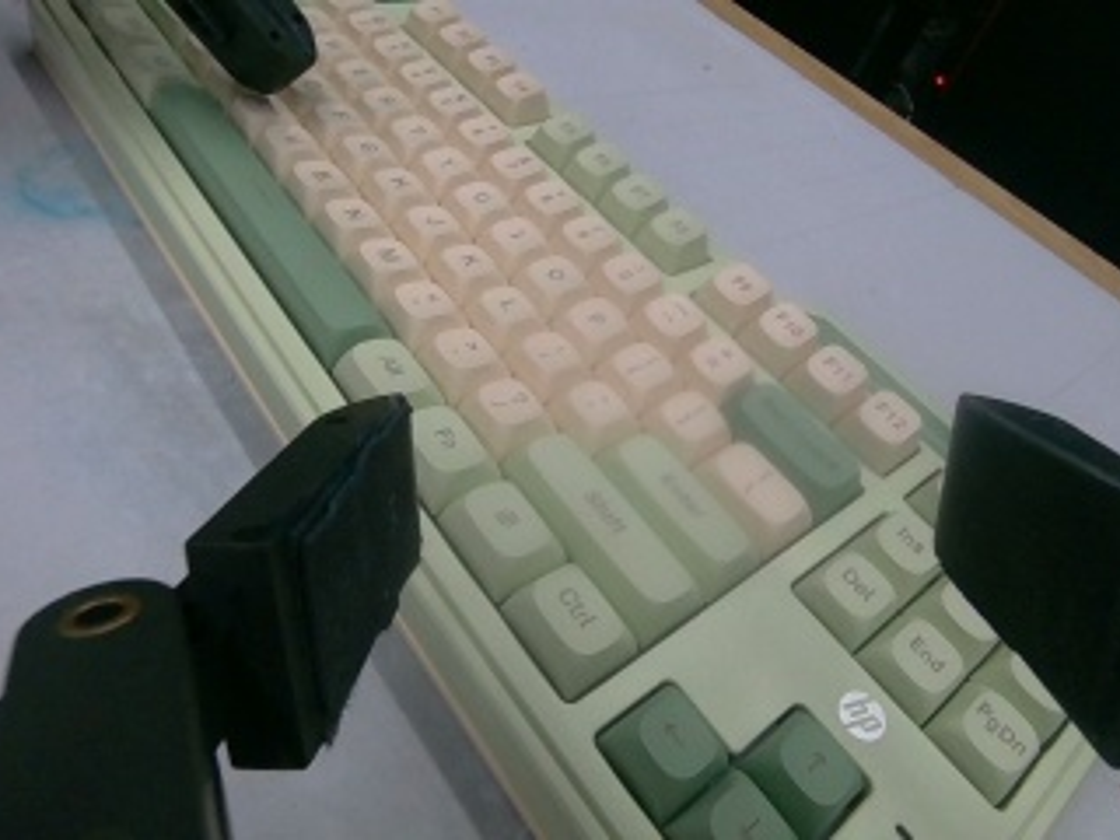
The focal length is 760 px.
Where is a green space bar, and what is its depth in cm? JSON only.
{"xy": [327, 306], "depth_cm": 18.1}
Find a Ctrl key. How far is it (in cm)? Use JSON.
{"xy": [565, 621], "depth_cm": 14.3}
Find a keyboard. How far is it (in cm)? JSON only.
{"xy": [719, 666], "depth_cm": 15.2}
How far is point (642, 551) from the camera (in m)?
0.157
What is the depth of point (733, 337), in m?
0.216
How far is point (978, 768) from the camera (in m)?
0.148
